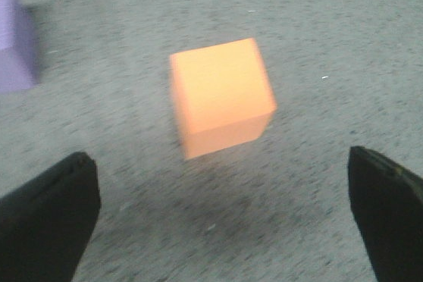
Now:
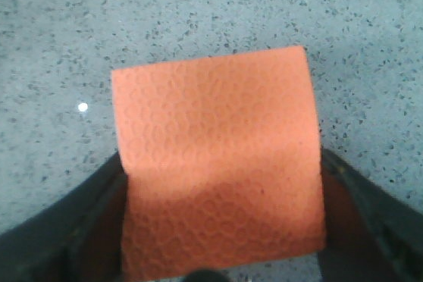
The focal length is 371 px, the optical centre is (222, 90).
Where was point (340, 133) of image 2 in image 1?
hidden
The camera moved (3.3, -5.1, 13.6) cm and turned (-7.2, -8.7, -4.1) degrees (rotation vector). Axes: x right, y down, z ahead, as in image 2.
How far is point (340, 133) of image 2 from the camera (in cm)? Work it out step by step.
Match in image 1: hidden, so can't triangulate
Depth by eye ≈ 17.2 cm
